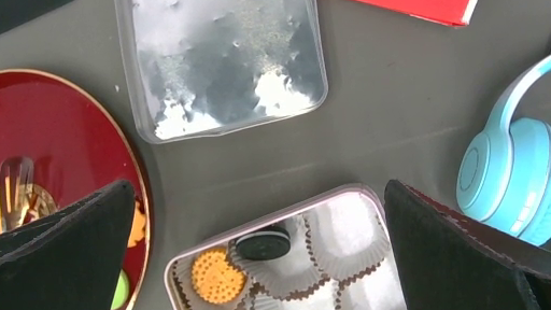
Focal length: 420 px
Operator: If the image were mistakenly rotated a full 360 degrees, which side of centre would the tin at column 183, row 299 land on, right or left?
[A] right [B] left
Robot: [B]
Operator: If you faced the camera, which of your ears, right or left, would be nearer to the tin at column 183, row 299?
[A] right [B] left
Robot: [A]
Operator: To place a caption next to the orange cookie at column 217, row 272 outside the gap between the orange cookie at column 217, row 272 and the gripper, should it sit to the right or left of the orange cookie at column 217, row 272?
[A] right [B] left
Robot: [B]
